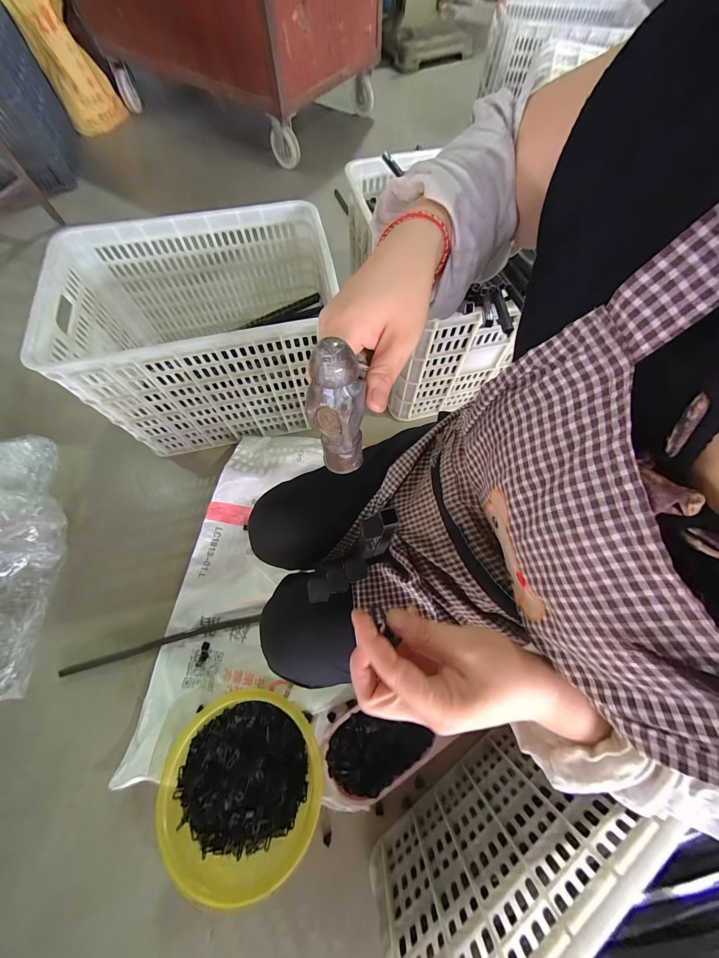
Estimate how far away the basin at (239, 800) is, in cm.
60.2
